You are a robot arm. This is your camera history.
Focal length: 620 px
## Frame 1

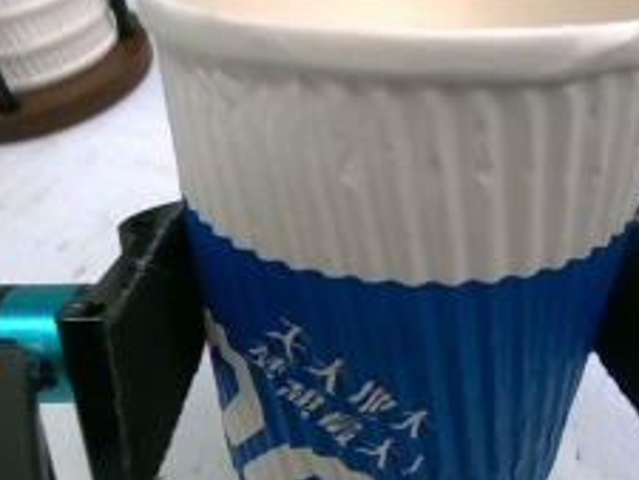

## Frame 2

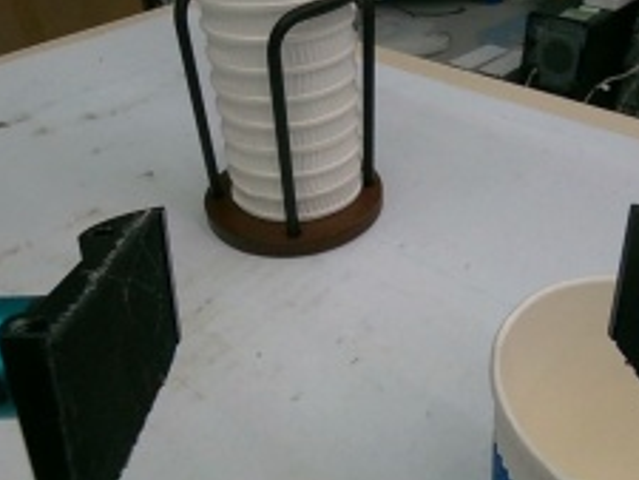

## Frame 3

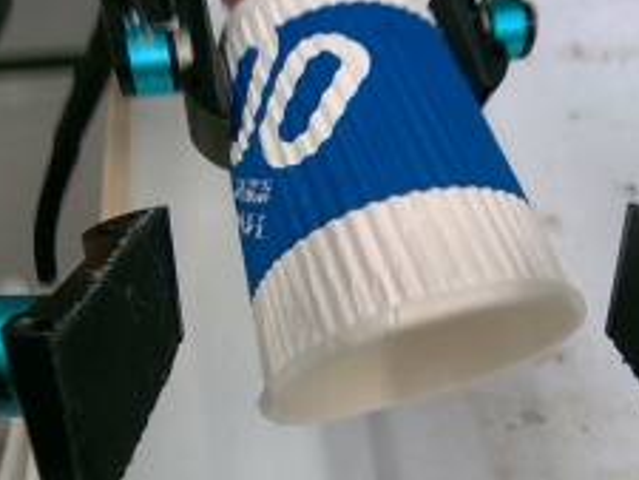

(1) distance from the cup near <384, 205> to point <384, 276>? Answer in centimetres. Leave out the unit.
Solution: 1.4
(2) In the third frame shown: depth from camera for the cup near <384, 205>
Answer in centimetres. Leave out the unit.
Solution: 11.0
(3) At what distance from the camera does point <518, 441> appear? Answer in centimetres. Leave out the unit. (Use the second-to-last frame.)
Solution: 13.6
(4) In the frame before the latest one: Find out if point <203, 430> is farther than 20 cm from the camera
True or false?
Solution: True
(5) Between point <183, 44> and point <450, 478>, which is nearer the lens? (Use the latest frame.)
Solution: point <183, 44>
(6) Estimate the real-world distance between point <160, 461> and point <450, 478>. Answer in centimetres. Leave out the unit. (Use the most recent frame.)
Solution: 11.1
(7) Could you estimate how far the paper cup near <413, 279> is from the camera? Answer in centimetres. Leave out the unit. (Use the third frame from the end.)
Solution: 6.8
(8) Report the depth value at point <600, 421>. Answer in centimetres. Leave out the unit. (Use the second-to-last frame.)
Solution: 19.5
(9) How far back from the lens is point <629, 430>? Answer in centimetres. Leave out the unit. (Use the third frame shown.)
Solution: 23.4
